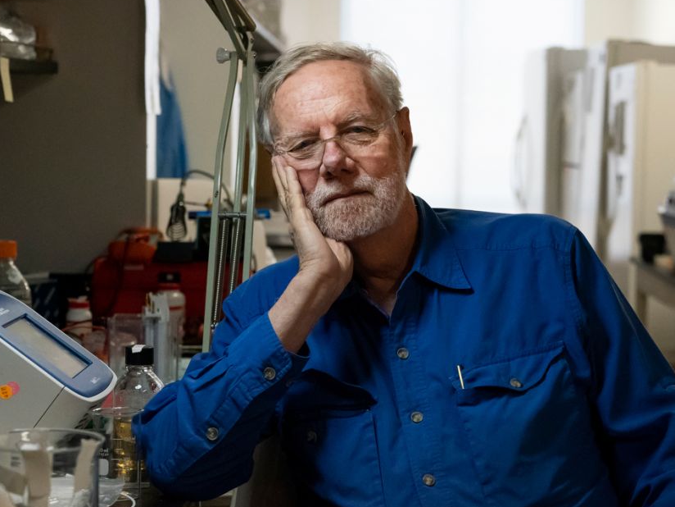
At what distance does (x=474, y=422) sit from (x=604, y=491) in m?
0.21

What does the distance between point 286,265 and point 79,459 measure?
0.66 metres

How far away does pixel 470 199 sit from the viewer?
352 inches

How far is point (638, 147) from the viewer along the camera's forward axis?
541 centimetres

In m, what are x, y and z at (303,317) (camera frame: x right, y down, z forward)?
(-0.04, 0.08, 1.56)

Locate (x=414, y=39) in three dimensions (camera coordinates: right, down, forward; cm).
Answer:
(58, -161, 883)

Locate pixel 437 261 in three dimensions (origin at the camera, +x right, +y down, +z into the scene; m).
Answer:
(0.15, 0.01, 1.71)

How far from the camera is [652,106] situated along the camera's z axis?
17.6ft

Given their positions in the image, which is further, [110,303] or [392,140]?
[110,303]

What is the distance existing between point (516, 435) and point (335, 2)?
292 inches

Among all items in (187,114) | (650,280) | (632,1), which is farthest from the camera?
(632,1)

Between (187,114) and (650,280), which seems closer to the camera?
(187,114)

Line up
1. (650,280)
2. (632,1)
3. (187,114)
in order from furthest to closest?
(632,1), (650,280), (187,114)

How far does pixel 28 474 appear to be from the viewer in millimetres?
1064

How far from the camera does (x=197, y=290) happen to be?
2.55 metres

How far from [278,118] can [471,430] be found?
548mm

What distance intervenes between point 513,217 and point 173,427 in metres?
0.62

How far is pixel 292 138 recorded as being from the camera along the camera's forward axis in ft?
5.72

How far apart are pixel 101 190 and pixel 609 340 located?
1.47 metres

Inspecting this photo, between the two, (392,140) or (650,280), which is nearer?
(392,140)

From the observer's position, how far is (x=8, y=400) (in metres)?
1.53

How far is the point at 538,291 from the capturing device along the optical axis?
5.51 ft

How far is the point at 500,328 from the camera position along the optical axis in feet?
5.42
